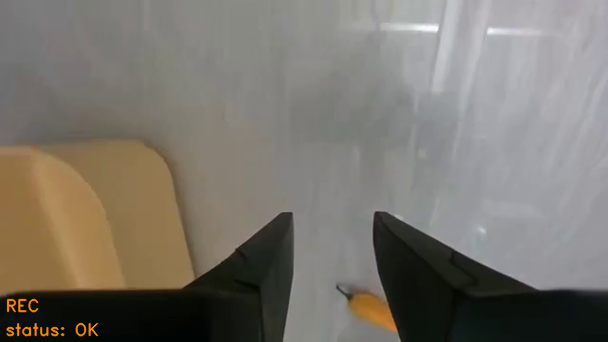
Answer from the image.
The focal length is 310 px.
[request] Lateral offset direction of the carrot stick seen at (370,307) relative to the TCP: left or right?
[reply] right
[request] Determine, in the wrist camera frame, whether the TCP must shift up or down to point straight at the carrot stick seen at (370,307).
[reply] down
